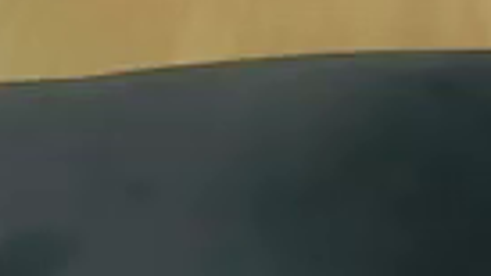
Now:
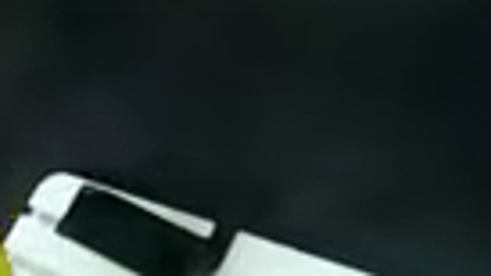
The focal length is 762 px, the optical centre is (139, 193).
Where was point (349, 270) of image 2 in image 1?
out of view
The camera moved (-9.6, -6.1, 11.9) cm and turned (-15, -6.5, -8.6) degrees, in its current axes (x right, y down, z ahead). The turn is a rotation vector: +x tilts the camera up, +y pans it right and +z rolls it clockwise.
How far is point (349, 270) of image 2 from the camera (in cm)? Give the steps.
Match in image 1: out of view, so can't triangulate
Depth by eye ≈ 23.7 cm
